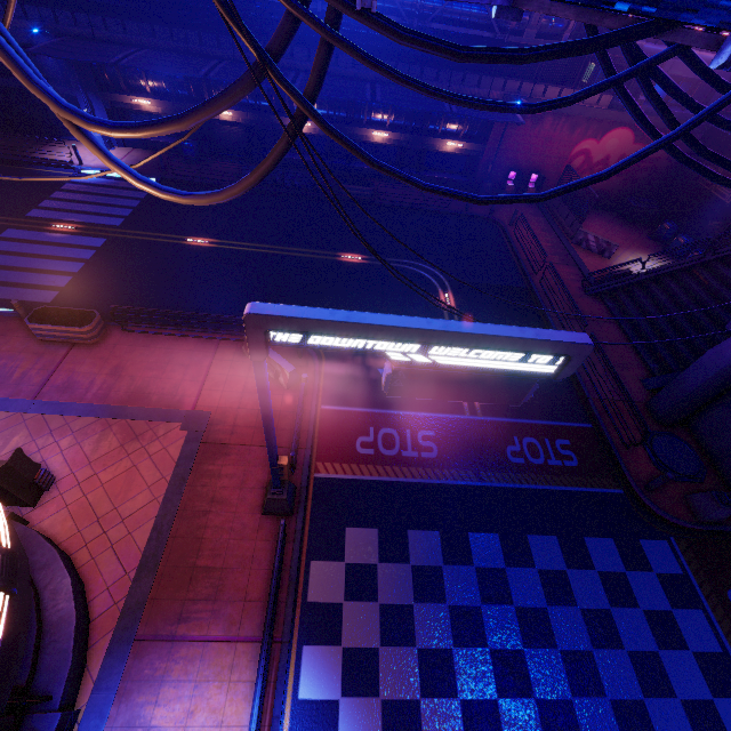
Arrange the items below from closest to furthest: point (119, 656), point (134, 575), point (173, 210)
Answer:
point (119, 656)
point (134, 575)
point (173, 210)

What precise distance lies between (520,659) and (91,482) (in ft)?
40.3

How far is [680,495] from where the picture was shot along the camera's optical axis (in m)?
12.3

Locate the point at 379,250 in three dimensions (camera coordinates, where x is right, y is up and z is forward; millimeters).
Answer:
(801, 6443, 20516)

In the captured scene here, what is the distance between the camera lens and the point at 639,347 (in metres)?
17.0

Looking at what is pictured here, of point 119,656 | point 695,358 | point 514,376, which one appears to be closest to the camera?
point 514,376

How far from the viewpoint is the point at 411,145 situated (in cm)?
2475

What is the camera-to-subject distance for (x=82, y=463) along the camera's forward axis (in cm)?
1066

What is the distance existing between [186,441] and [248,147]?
22.5m

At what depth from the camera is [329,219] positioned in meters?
22.1

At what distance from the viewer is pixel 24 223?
1825cm

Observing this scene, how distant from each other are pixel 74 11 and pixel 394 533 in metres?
30.9

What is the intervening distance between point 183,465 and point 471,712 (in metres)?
9.60

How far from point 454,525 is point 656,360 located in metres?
13.0

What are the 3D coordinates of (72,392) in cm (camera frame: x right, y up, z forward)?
(-974, -89, 1215)

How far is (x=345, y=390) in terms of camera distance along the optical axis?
13.8 meters

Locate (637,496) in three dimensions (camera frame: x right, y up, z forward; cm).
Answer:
(909, -436, 1220)

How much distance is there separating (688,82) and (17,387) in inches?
1501

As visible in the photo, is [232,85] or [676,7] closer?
[676,7]

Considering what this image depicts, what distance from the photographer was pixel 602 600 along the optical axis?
10.1 m

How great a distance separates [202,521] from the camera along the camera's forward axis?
1002 cm

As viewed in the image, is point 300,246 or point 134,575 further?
point 300,246

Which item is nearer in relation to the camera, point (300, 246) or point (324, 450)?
point (324, 450)
